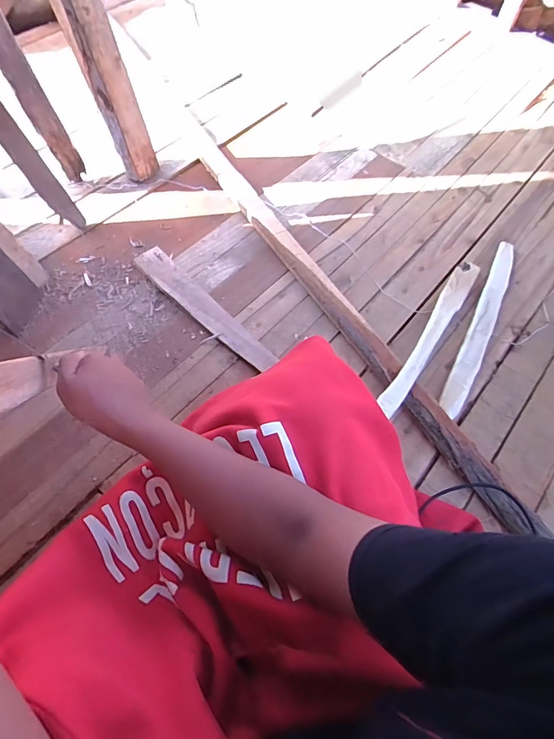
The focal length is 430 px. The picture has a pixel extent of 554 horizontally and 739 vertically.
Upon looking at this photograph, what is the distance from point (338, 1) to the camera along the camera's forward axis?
5.309 feet

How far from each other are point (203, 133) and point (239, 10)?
31.40 inches

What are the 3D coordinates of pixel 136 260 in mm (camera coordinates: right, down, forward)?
(-286, -222, 879)

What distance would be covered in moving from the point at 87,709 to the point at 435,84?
160.3cm

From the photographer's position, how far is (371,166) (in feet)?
3.576

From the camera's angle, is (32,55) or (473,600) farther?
(32,55)

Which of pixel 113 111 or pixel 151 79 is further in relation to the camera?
pixel 151 79

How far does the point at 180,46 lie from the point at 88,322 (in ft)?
3.346

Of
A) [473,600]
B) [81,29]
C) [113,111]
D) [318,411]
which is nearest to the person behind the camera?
[473,600]

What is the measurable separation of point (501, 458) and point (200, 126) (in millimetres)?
1041

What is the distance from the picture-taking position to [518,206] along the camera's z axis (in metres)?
1.040

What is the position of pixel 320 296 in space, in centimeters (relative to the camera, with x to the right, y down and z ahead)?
(8.7, -14.7, 86.6)

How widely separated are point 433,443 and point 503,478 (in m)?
0.117

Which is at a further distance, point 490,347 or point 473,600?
point 490,347

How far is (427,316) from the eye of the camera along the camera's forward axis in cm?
86.7

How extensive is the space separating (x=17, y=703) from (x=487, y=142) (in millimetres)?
1409

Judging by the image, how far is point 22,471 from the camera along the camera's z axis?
2.226 feet

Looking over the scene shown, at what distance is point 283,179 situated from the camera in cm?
106.7

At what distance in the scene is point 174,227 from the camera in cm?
96.0

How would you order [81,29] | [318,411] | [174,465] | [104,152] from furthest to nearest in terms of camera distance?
1. [104,152]
2. [81,29]
3. [318,411]
4. [174,465]

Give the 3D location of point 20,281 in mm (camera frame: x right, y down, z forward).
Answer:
(-461, -158, 774)

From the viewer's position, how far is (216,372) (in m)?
0.789

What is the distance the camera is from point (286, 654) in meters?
0.395
